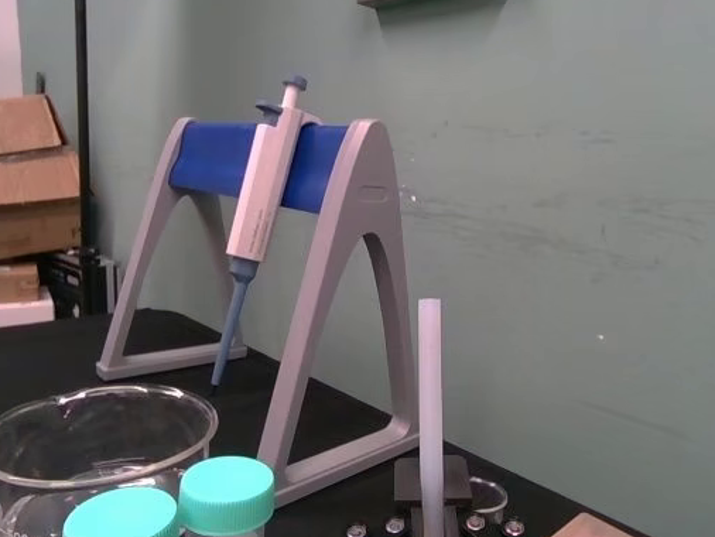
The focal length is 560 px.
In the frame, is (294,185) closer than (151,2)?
Yes

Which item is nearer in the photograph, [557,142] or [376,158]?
[376,158]

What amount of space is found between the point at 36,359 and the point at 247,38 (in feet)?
2.535

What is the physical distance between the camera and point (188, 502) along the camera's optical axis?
0.646 feet

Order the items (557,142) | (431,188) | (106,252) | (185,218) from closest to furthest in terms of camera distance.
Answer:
(557,142)
(431,188)
(185,218)
(106,252)

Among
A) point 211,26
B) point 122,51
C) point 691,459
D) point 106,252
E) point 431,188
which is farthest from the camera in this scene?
point 106,252

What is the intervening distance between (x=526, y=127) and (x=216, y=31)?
81.7 cm

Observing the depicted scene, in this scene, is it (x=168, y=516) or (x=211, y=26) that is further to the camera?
(x=211, y=26)

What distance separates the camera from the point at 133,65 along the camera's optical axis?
1.566 metres

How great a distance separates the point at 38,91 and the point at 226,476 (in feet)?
8.007

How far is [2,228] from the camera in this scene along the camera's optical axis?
1.659 m

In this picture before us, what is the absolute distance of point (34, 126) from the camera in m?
1.667

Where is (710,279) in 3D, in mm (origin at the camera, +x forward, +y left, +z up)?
(559, -372, -11)

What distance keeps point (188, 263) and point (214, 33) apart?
1.832 feet

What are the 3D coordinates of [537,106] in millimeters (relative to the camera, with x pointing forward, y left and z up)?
(690, -228, 205)

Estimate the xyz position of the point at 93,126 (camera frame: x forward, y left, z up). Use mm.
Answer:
(1824, 834, 451)

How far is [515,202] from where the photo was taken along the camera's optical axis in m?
0.726

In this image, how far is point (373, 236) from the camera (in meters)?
0.414

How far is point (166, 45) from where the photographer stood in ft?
4.644

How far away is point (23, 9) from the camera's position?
225.1cm

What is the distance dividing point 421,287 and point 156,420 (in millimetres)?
607

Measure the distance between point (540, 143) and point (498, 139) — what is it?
0.211ft

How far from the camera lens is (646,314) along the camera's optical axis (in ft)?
2.006
